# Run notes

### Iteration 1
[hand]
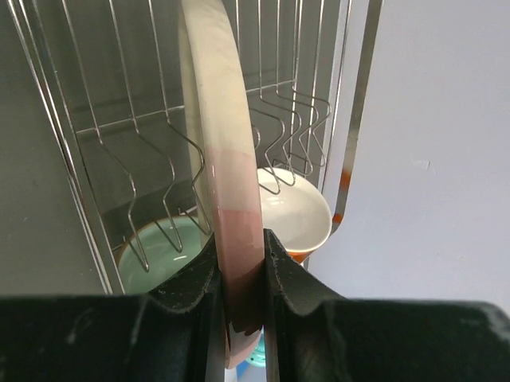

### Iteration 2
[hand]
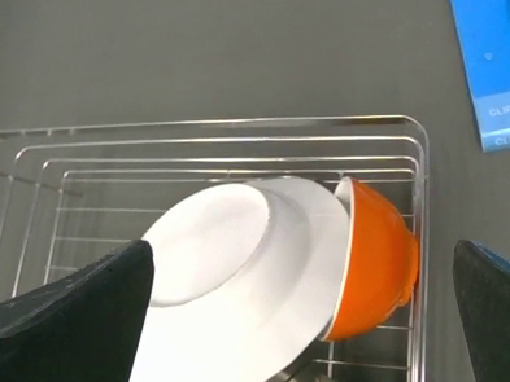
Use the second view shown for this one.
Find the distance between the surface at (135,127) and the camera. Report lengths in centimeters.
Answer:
57 centimeters
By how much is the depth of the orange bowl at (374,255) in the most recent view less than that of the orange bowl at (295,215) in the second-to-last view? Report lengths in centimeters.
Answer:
6 centimeters
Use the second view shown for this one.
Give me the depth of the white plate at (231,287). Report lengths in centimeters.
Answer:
32 centimeters
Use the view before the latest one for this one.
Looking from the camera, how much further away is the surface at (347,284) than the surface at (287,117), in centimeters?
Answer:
23 centimeters
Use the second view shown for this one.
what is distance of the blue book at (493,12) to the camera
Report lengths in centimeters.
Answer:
43 centimeters
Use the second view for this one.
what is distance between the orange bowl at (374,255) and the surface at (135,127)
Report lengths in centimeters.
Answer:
34 centimeters
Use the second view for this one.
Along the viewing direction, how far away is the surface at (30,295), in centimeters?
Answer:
11 centimeters
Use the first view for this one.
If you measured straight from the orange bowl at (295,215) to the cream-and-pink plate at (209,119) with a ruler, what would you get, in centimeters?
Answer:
30 centimeters
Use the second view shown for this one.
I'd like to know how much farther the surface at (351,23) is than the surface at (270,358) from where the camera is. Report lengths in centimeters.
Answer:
19 centimeters
